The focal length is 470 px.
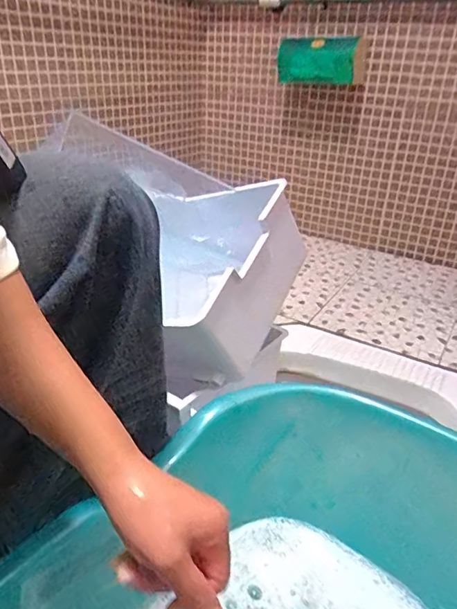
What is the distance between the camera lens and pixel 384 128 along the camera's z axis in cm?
39.5

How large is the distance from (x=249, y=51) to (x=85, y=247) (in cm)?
139.0

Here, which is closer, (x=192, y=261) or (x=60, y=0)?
(x=192, y=261)

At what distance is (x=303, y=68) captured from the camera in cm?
140.8

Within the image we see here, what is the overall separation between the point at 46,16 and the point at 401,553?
127.0 cm

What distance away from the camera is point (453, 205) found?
133.9 centimetres

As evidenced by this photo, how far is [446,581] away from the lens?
1.640 feet

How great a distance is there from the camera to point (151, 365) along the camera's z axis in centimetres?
45.4

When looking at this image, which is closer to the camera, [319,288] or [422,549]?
[422,549]

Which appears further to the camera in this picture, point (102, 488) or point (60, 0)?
point (60, 0)

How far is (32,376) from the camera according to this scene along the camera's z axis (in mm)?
304

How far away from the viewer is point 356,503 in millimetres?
542

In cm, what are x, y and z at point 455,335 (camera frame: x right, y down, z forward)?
(52.8, 7.2, 109.5)

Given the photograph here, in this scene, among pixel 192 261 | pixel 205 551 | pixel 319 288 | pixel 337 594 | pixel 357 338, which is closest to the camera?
pixel 205 551

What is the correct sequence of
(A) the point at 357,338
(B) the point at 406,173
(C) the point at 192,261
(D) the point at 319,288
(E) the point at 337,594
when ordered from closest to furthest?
(E) the point at 337,594 < (B) the point at 406,173 < (C) the point at 192,261 < (A) the point at 357,338 < (D) the point at 319,288

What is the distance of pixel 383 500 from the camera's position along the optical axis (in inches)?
20.94

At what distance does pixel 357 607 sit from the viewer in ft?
1.601

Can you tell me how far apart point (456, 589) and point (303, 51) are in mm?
1379

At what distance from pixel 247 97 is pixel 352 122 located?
121.2 centimetres

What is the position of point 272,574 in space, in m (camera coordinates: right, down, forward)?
(0.048, 0.296, 0.516)

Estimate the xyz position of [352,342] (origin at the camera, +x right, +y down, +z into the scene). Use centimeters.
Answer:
(27.6, 8.4, 105.2)

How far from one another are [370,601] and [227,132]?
1484 millimetres

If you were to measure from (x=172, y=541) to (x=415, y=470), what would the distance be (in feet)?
1.104
